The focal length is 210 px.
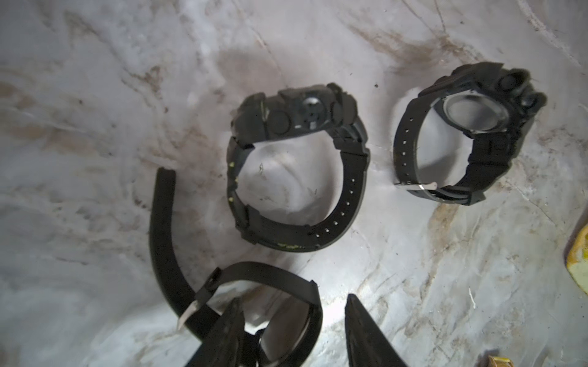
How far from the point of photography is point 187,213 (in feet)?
0.369

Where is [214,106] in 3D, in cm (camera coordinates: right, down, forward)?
(-4.3, -4.4, 11.6)

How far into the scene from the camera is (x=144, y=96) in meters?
0.107

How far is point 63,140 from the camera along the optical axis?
3.85 inches

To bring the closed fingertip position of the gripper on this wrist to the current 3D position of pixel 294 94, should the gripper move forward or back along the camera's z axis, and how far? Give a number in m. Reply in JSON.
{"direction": "back", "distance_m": 0.019}

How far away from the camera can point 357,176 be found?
0.112 meters

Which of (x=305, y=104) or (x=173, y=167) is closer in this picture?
(x=305, y=104)

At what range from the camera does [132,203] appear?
10.6 cm

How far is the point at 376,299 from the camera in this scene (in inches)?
5.75

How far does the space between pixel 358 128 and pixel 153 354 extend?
151 mm

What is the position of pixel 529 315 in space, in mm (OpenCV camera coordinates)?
(224, 109, 192)

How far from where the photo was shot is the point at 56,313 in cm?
9.7

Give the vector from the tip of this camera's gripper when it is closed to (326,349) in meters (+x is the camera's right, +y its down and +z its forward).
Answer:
(0.023, 0.048, 0.040)

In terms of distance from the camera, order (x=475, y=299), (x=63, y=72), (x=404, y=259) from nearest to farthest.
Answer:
(x=63, y=72), (x=404, y=259), (x=475, y=299)

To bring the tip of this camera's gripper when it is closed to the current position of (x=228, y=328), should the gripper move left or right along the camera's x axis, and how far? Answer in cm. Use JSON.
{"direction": "left", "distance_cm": 2.2}

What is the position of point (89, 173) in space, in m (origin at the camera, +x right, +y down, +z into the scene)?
(-0.098, -0.008, 0.101)

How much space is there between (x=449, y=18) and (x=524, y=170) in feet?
0.473

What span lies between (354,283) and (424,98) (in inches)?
4.78

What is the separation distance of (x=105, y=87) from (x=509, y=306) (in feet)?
1.094

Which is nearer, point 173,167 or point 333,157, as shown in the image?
point 173,167

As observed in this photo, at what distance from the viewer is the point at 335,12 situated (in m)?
0.136

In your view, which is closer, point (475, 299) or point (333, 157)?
point (333, 157)

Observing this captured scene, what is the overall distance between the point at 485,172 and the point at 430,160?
0.033m

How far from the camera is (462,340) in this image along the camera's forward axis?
6.66 inches

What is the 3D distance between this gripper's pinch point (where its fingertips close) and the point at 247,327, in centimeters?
4.4

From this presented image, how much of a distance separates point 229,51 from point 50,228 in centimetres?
12.2

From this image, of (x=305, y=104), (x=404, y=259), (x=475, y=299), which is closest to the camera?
(x=305, y=104)
